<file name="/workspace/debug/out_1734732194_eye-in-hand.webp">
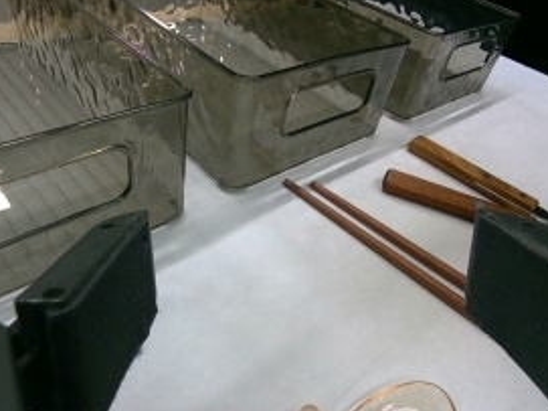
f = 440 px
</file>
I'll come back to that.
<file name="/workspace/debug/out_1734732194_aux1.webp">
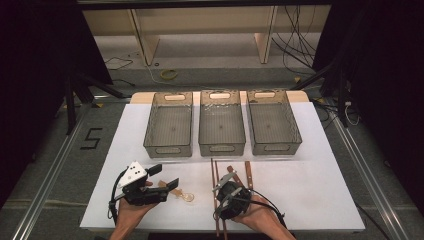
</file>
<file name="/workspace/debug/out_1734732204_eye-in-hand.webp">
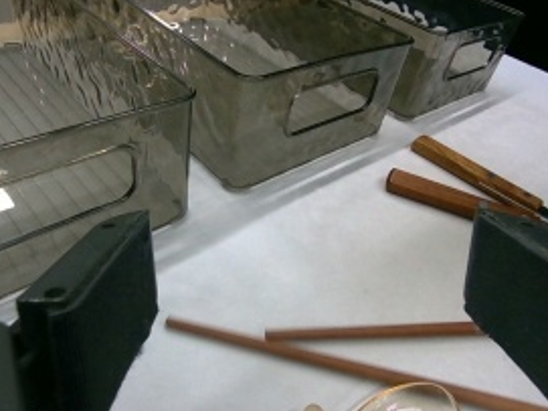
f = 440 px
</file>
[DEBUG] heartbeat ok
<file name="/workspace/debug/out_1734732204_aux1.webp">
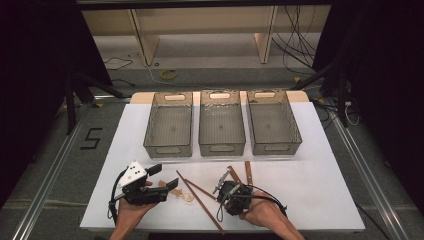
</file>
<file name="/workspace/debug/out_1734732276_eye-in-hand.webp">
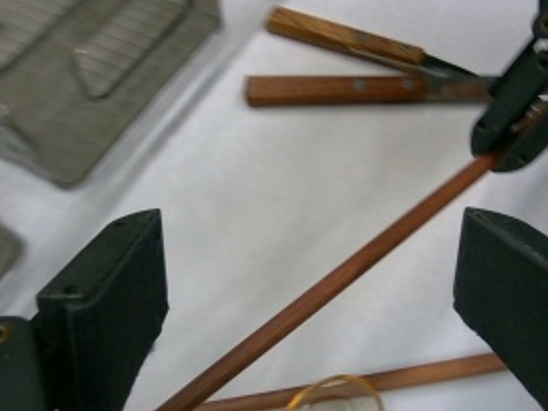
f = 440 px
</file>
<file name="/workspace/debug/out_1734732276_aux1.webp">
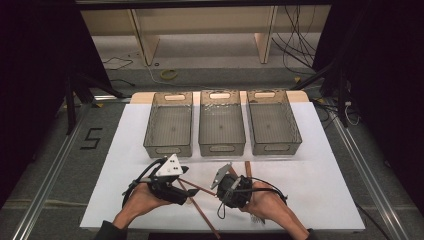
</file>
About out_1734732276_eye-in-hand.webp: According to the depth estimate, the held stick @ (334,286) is 0.13 meters from the camera.
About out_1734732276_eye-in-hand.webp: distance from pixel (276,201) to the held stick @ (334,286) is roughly 0.10 meters
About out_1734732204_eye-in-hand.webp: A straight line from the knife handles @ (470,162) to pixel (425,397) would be 0.19 meters long.
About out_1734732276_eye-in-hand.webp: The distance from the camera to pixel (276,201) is 0.22 meters.
